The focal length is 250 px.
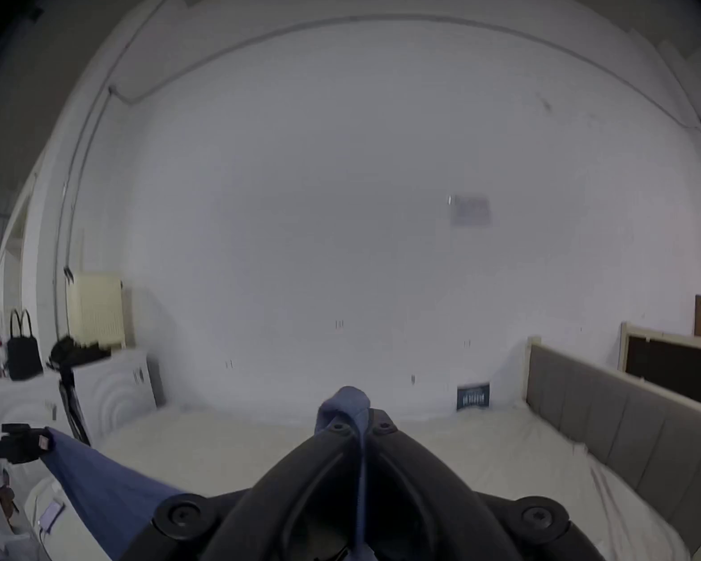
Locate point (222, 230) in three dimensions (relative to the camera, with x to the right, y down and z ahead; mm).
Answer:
(-720, -292, 1312)

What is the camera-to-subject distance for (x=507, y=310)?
1.102 meters

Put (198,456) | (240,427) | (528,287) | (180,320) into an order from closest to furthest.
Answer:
(198,456) → (240,427) → (528,287) → (180,320)

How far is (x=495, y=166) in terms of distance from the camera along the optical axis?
3.788 ft

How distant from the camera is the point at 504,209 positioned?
113.8 centimetres

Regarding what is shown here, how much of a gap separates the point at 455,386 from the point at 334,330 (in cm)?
66.2

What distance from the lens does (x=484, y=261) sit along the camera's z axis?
1.135m

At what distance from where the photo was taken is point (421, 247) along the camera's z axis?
1.176m

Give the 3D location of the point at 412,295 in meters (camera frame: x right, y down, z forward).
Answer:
(0.289, 0.068, 1.166)

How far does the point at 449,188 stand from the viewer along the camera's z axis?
1.177 metres

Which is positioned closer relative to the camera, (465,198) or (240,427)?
(240,427)

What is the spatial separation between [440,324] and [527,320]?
48.3cm

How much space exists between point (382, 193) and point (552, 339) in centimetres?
119.5

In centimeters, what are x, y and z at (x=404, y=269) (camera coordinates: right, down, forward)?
(25.2, -5.1, 117.9)

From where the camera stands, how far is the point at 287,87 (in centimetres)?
132.5

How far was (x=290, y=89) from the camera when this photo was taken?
1.319 meters

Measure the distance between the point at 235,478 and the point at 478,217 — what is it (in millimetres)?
1527

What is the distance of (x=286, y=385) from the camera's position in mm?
1201

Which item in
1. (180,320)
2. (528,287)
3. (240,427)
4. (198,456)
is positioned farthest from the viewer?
(180,320)

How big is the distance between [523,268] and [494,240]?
214 millimetres

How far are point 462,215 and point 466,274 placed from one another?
11.62 inches

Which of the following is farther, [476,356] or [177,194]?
[177,194]

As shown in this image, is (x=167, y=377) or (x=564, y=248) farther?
(x=167, y=377)
